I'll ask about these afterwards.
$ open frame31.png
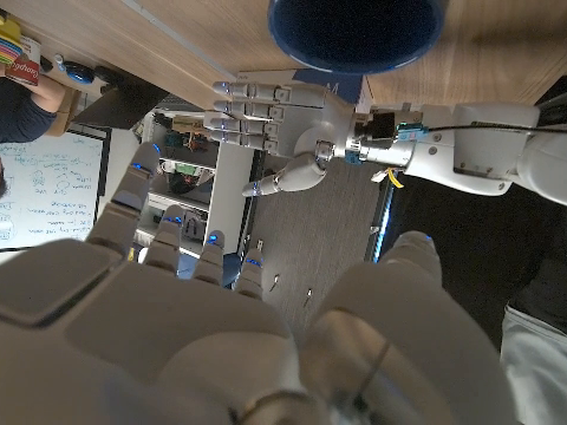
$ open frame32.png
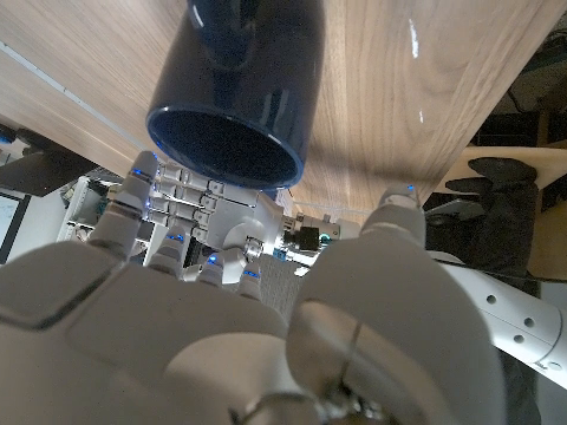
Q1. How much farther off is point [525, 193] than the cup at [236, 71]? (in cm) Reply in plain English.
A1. 119.6cm farther.

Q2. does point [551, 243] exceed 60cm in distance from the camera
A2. yep

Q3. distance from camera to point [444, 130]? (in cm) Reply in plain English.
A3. 25.5cm or so.

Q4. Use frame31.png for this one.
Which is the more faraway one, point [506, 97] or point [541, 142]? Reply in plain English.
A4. Point [506, 97], I'd say.

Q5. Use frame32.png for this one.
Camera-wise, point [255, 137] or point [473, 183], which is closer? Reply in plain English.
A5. Closer: point [255, 137]

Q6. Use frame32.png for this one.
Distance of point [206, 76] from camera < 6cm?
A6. nope

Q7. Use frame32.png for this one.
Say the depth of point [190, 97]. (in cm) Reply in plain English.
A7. Somewhere near 10.0cm.

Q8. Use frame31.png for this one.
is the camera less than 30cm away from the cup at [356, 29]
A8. yep

